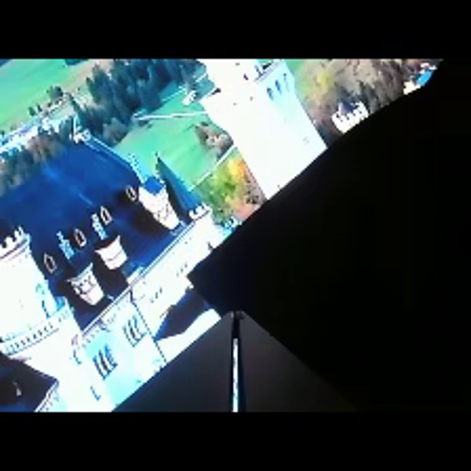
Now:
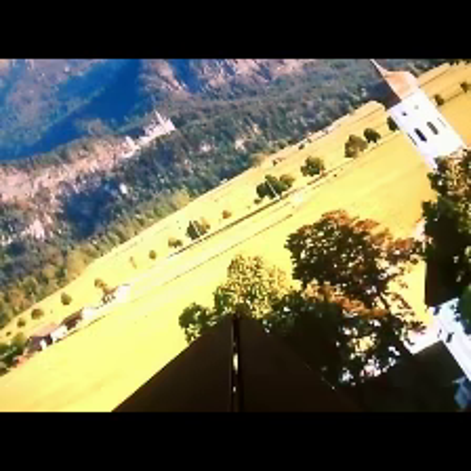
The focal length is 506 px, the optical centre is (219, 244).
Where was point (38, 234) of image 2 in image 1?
out of view
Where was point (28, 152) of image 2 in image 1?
out of view
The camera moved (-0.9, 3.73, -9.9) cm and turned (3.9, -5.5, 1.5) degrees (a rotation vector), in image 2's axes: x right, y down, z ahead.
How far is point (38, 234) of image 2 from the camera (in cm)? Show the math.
In image 1: out of view, so can't triangulate
Depth ≈ 55.2 cm
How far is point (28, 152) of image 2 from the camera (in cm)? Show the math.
In image 1: out of view, so can't triangulate
Depth ≈ 58.0 cm
